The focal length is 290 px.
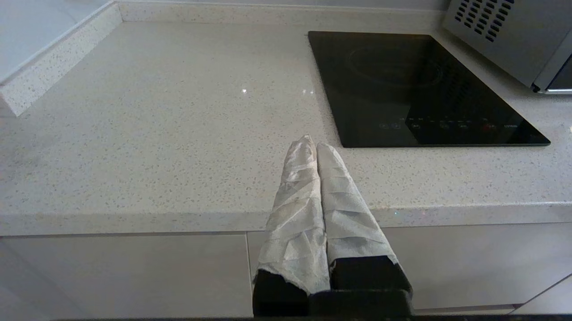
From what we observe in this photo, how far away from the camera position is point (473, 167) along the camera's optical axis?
35.8 cm

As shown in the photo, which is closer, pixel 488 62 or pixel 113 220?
pixel 113 220

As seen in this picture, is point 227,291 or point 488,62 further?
point 488,62

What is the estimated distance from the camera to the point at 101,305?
0.377m

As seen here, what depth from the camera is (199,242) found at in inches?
12.19

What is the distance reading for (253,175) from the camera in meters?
0.329

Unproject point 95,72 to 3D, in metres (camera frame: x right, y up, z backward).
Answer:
(-0.326, 0.158, -0.493)

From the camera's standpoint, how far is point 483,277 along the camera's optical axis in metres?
0.402

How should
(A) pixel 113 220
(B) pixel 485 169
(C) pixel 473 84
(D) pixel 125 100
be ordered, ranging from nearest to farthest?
(A) pixel 113 220 → (B) pixel 485 169 → (D) pixel 125 100 → (C) pixel 473 84

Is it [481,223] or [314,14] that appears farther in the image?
[314,14]

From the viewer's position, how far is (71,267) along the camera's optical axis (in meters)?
0.322

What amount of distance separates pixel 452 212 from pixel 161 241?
313 mm

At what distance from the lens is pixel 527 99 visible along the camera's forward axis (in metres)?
0.485

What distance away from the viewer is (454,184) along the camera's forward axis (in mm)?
334

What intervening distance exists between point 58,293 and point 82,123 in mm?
215

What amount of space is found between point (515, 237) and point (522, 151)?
4.64 inches

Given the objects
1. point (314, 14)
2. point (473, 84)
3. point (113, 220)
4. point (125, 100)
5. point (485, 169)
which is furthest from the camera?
point (314, 14)

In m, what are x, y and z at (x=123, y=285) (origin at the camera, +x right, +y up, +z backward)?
(-0.198, -0.146, -0.349)

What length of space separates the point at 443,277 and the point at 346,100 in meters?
0.288

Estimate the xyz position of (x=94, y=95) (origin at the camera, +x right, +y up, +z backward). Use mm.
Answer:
(-292, 105, -439)

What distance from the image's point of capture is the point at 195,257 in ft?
1.061

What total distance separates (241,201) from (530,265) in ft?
1.306

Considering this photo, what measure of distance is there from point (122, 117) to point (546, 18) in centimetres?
66.4
